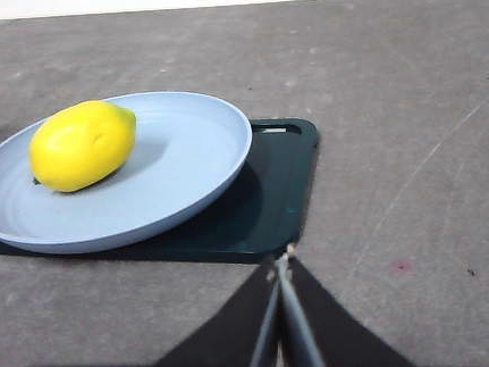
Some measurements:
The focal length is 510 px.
Determine if the lemon sits right or left of the black tray located at <250, 225> in the picture.
left

Is the lemon too wide for a 4 cm grip?
yes

Going by the image alone, is the plate located at <192, 148> on the right or the left of the lemon?
right

Which direction in the image, down or up, should the lemon be moved toward the black tray located at <250, 225>?
down

Say whether the black tray located at <250, 225> appears up or down from the plate located at <192, 148> in the image.
down

